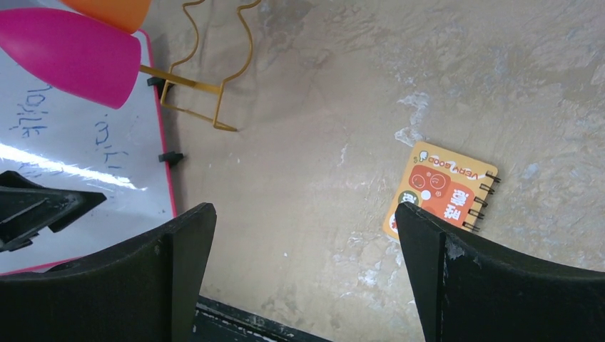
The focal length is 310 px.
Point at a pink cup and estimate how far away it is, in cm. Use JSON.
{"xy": [72, 50], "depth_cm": 28.7}
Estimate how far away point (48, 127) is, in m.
0.53
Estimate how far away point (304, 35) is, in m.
0.42
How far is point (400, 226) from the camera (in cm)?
14.4
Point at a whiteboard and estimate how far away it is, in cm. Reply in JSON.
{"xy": [78, 145], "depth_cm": 53.1}
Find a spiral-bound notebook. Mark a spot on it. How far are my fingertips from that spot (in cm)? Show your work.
Where the fingertips would meet: at (304, 207), depth ~ 15.0 cm
Spiral-bound notebook: at (448, 181), depth ~ 29.6 cm
Ahead = object depth - fingertip depth = 29.6 - 15.0 = 14.6 cm
Right of the fingertips ~ 13.6 cm
Down from the fingertips ~ -1.0 cm
Distance = sqrt(ahead**2 + right**2 + down**2) = sqrt(14.6**2 + 13.6**2 + (-1.0)**2) = 20.0 cm
